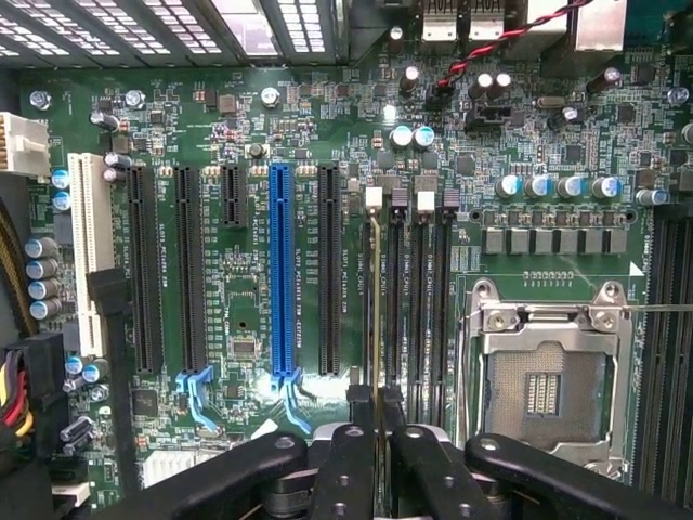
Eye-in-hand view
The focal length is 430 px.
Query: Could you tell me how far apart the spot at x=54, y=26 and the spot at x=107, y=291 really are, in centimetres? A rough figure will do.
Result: 10 cm
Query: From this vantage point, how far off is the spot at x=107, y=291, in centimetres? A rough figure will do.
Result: 17 cm
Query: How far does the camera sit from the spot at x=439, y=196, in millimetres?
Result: 183 mm
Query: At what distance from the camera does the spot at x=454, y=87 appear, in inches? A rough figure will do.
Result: 7 in
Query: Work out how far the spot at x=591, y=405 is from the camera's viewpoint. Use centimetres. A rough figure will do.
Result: 19 cm
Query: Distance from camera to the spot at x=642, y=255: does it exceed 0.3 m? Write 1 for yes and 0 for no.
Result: 0
